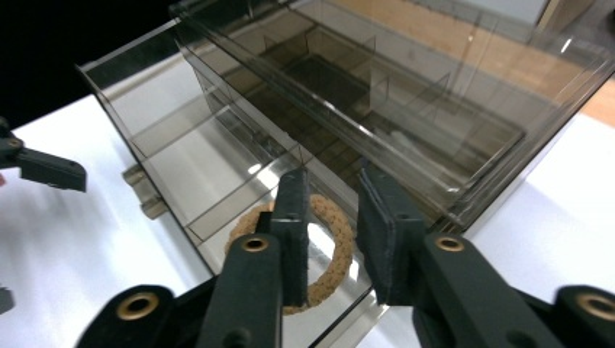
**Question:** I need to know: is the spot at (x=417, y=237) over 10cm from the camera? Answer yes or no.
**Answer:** no

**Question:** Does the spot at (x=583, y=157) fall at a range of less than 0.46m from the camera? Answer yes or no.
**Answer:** yes

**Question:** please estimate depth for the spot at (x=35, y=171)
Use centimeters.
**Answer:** The depth is 21.7cm.

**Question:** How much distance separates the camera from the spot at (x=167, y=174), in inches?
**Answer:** I'd say 10.8in.

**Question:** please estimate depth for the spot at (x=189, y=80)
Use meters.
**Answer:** I'd say 0.273m.

